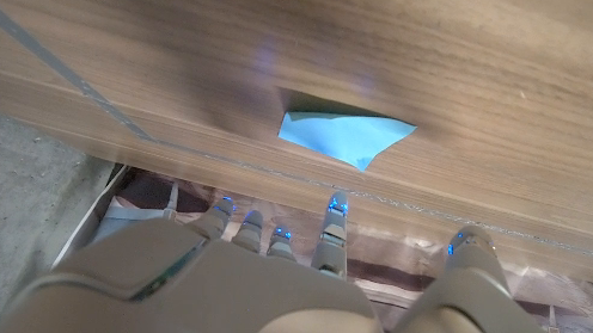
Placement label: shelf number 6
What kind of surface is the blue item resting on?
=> It is resting on a surface with a brown wood-grain finish.
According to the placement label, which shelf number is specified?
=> Shelf number 6
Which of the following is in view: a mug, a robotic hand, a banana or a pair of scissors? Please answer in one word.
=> Hand
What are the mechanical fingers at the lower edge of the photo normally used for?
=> Grasping and handling objects
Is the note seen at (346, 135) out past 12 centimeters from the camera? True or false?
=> true
